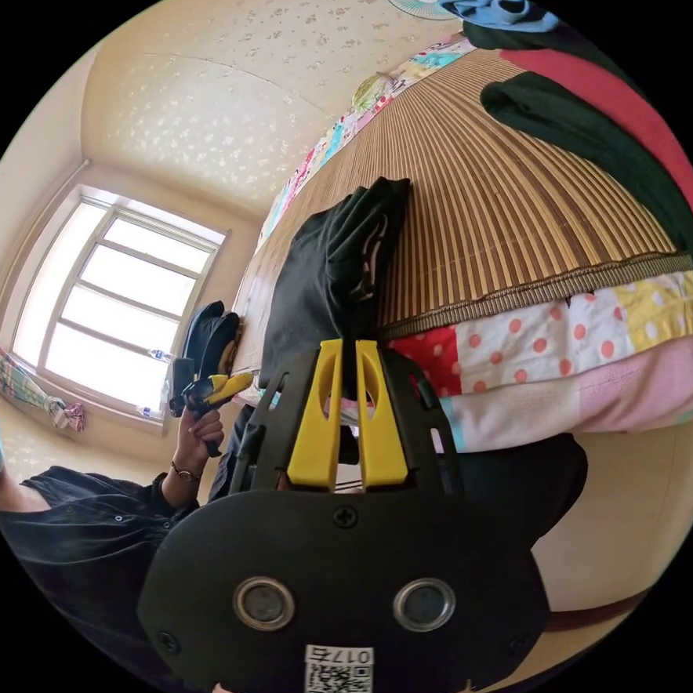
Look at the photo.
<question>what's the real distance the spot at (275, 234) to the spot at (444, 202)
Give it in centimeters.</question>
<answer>Roughly 112.5 cm in a straight line.</answer>
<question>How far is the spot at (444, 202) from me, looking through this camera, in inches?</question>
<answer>About 8.3 in from the camera.</answer>
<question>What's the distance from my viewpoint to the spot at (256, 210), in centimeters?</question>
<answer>Close to 210.8 cm.</answer>
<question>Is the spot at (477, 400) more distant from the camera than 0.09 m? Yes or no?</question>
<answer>Yes</answer>
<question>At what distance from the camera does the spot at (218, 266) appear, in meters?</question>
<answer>I'd estimate 2.003 m.</answer>
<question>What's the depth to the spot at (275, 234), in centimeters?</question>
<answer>110.5 cm or so.</answer>
